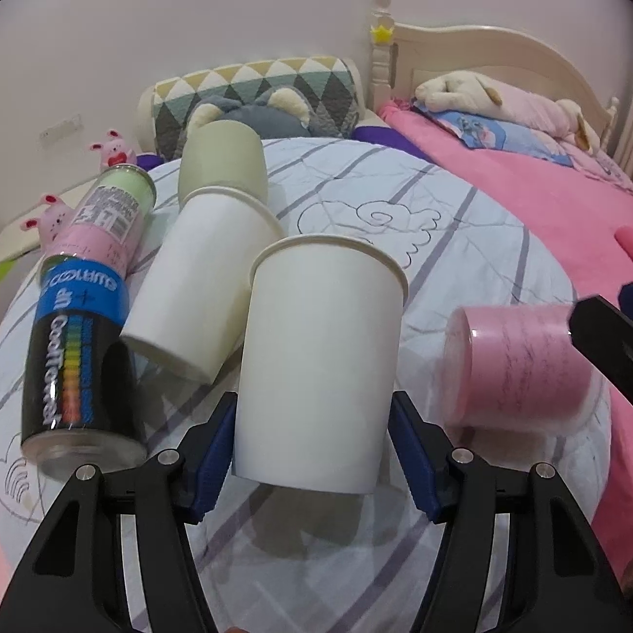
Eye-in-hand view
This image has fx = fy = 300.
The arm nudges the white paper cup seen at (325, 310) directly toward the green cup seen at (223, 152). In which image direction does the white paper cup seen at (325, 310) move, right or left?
Left

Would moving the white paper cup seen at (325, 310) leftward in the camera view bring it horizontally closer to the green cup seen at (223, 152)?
Yes

